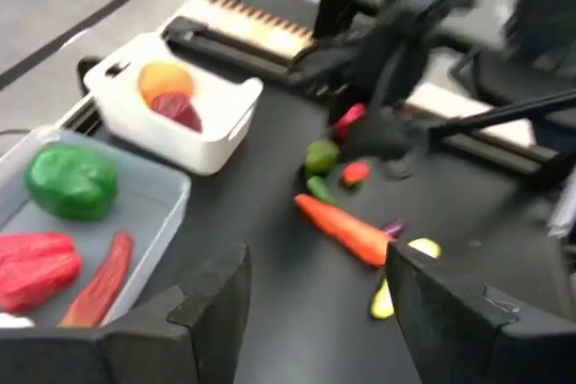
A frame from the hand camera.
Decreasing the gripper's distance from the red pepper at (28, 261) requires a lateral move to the left.
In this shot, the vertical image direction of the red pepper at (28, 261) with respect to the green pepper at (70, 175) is down.
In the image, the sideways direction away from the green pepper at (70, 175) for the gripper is right.
